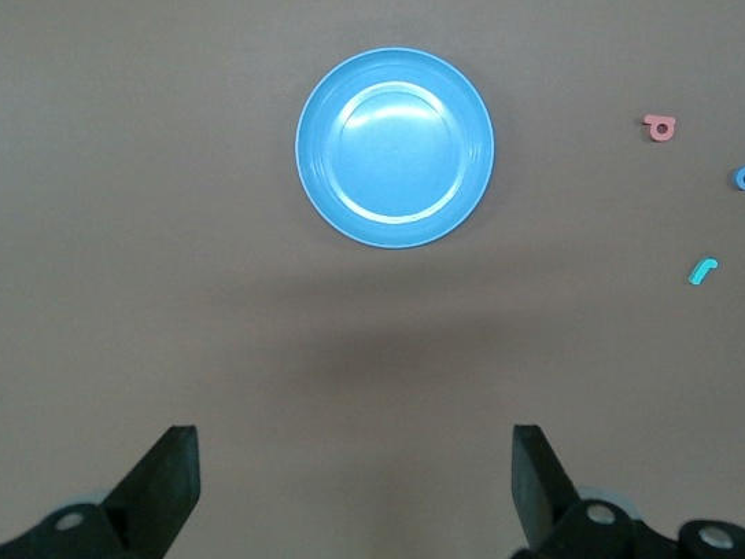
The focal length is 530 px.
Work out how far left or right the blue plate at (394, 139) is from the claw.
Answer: right: 1.3cm
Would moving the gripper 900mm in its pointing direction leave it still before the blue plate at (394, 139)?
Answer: no
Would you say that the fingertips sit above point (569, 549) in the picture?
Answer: yes
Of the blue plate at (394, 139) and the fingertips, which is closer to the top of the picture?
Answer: the blue plate at (394, 139)
